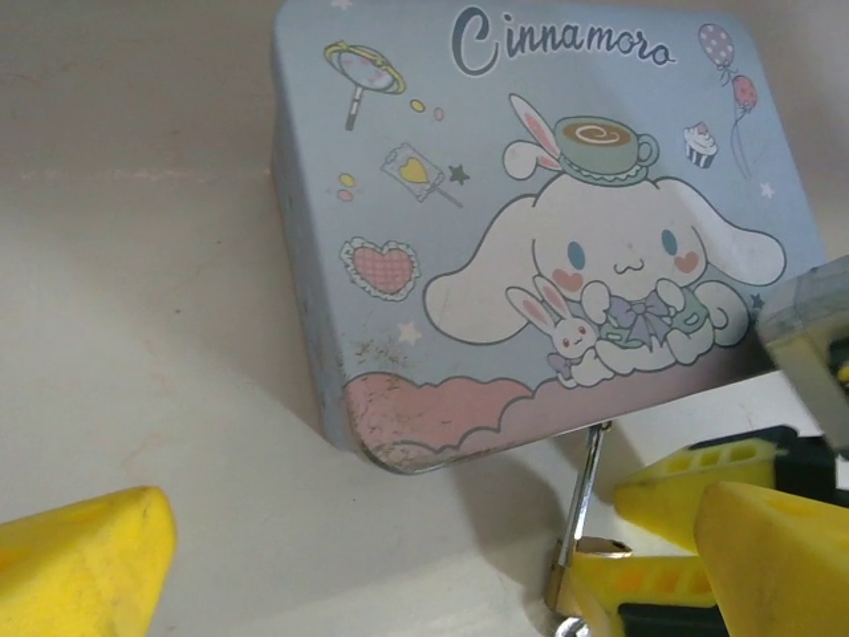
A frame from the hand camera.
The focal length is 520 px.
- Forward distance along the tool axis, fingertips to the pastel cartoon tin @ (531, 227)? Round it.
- 0.07 m
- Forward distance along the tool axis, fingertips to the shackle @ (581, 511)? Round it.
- 0.08 m
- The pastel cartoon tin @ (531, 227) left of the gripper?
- no
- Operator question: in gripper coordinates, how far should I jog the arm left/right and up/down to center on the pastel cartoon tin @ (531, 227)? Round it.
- right: 0.03 m / up: 0.03 m
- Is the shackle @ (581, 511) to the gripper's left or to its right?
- right
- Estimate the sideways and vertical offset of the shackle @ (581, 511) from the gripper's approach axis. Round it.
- right: 0.06 m / down: 0.08 m
